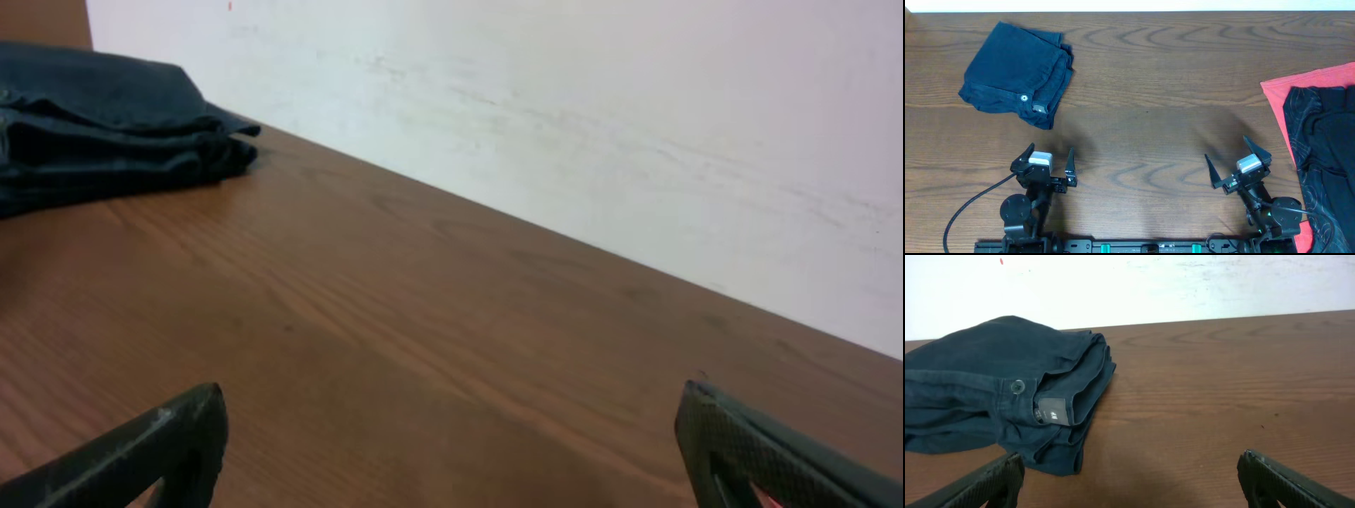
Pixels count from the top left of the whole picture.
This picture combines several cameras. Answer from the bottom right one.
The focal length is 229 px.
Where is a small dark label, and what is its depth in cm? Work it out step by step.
Pixel: (1054, 411)
Opposite edges: (1036, 412), (1066, 412)
Span in the image = 1066 - 1036 = 30 px
True span: about 3.3 cm
Distance = focal length * true span / span in the image = 229 * 3.3 / 30 = 25.2 cm
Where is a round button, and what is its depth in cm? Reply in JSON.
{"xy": [1016, 386], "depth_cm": 24.8}
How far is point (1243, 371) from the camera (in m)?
0.425
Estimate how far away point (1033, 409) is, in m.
0.242
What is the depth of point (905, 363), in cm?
27.3
